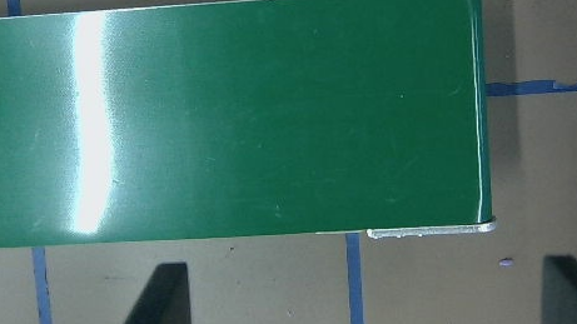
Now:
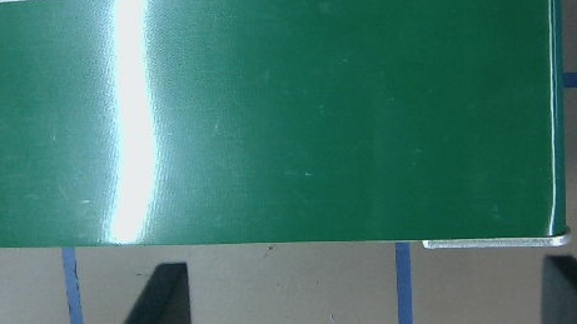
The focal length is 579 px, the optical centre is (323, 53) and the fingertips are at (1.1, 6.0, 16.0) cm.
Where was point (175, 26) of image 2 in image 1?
[138, 42]
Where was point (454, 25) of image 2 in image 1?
[391, 39]
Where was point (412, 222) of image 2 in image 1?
[358, 213]
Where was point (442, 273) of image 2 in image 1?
[388, 266]
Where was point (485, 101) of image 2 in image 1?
[419, 105]
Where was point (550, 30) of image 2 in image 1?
[473, 44]
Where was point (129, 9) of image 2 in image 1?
[96, 27]
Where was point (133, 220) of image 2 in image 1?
[95, 219]
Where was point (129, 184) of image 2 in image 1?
[89, 185]
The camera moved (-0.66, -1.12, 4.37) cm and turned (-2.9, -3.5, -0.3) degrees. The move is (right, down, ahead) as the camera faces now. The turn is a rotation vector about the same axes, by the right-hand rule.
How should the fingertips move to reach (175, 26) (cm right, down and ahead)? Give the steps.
Same point in image 1: (138, 42)
Lens distortion: small
Without the rotation = (138, 42) rotated by (2.9, 3.5, 0.3) degrees = (176, 12)
Shift in y = 12 − 26 = -14 px
Pixels from centre = 12 − 53 = -41 px
Depth = (focal length × move down − pixels from centre × move ahead) ÷ shift = (579 × (-1.12) − (-41) × 4.37) ÷ (-14) = (-648.48 − (-179.17)) ÷ (-14) = -469.31 ÷ (-14) = 33.5 cm
Right of the camera = (x − centre x) × depth ÷ focal length = (175 − 323) × 33.5 ÷ 579 = -8.6 cm
Down from the camera = (y − centre y) × depth ÷ focal length = (26 − 53) × 33.5 ÷ 579 = -1.6 cm
Offset = (right, down, depth) − fingertips = (-8.6, -1.6, 33.5) − (1.1, 6.0, 16.0) = (-9.7, -7.6, 17.5) cm
Between the fingers? no
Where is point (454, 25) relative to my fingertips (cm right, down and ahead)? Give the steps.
Same point in image 1: (391, 39)
Lens distortion: small
Without the rotation = (391, 39) rotated by (2.9, 3.5, 0.3) degrees = (428, 10)
Shift in x = 428 − 454 = -26 px
Pixels from centre = 428 − 323 = 105 px
Depth = (focal length × move right − pixels from centre × move ahead) ÷ shift = (579 × (-0.66) − 105 × 4.37) ÷ (-26) = (-382.14 − 458.85) ÷ (-26) = -840.99 ÷ (-26) = 32.3 cm
Right of the camera = (x − centre x) × depth ÷ focal length = (454 − 323) × 32.3 ÷ 579 = 7.3 cm
Down from the camera = (y − centre y) × depth ÷ focal length = (25 − 53) × 32.3 ÷ 579 = -1.6 cm
Offset = (right, down, depth) − fingertips = (7.3, -1.6, 32.3) − (1.1, 6.0, 16.0) = (6.2, -7.6, 16.3) cm
Between the fingers? no
